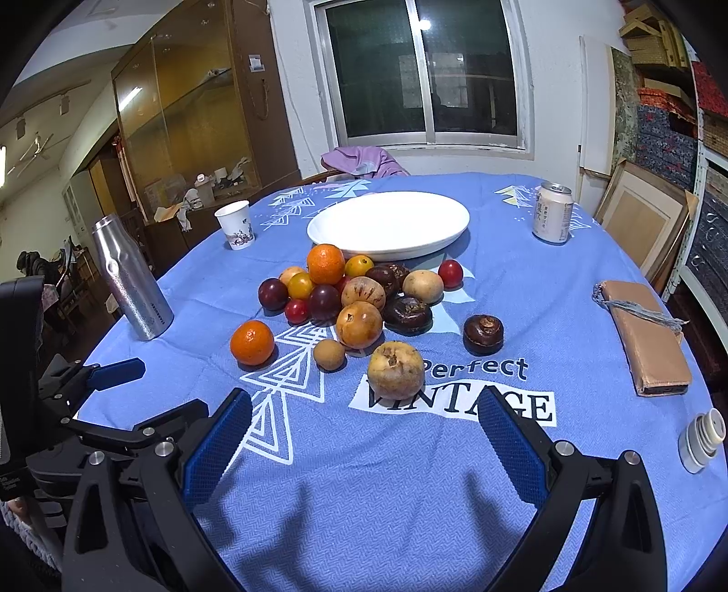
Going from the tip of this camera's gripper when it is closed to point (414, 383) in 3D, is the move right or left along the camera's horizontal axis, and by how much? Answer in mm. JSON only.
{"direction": "right", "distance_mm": 34}

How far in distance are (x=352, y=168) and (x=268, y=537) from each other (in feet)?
4.53

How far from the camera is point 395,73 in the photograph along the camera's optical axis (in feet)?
3.84

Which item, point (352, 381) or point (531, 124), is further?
point (531, 124)

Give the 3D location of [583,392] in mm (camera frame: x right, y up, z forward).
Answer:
(186, -70, 179)

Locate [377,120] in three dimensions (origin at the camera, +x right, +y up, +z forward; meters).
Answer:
(0.071, 1.137, 1.405)

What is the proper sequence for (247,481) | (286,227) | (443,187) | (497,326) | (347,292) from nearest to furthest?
(247,481)
(497,326)
(347,292)
(286,227)
(443,187)

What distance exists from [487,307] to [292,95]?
167.6 centimetres

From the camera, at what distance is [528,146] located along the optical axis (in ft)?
3.80

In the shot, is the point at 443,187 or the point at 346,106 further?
the point at 346,106

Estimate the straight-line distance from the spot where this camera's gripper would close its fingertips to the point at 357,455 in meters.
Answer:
0.08

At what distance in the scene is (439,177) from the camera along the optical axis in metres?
0.68

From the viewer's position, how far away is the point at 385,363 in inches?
8.17

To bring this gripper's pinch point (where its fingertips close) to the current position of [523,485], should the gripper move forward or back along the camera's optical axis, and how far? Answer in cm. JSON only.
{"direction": "back", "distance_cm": 6.4}

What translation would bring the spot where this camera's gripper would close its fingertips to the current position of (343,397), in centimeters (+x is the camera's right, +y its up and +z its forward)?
(-1.9, -3.5, 9.4)

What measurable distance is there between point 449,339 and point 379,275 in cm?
10.0

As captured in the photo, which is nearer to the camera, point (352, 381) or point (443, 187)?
point (352, 381)

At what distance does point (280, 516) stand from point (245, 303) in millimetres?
276

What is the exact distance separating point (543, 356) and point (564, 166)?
153.7 cm

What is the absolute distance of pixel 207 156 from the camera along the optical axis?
53.45 inches

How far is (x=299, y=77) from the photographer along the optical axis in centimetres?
116.1

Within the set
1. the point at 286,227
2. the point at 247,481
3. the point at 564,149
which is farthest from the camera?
the point at 564,149

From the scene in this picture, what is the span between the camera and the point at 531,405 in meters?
0.19

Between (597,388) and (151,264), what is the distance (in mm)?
2256

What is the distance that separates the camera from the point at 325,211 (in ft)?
1.58

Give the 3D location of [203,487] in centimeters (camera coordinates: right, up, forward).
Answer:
(-4.9, -5.3, 6.2)

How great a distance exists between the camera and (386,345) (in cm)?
21.6
